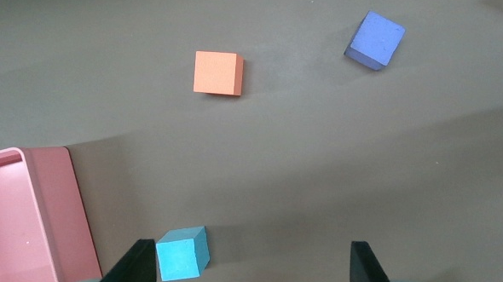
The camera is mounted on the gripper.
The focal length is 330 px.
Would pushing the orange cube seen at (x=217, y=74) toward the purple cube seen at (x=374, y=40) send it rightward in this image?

yes

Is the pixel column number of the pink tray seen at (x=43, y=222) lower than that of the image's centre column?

yes

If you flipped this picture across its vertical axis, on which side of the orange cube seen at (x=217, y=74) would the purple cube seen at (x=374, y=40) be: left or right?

left

